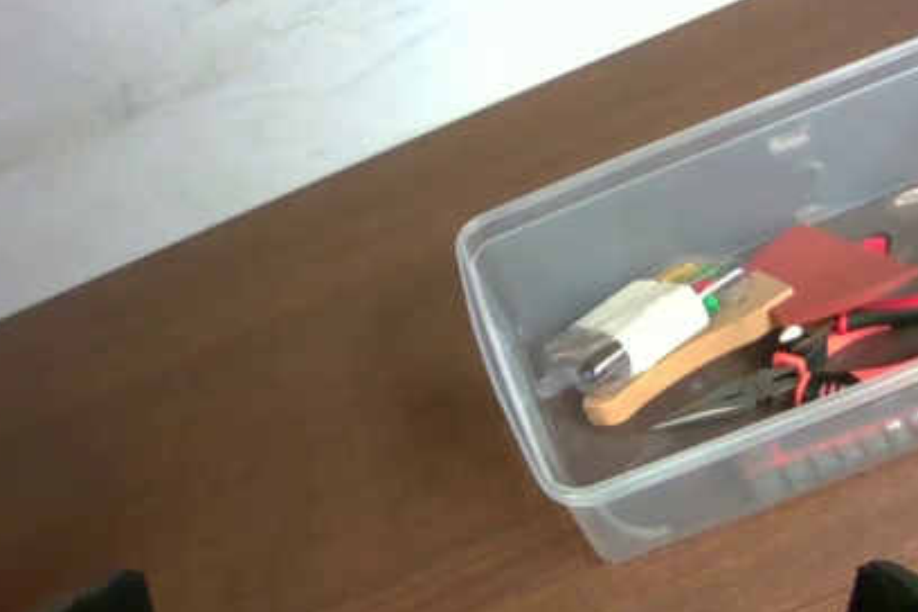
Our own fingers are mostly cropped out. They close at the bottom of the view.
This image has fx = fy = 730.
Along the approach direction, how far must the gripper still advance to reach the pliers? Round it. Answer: ~27 centimeters
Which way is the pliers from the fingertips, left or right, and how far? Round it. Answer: Right by 15 centimeters
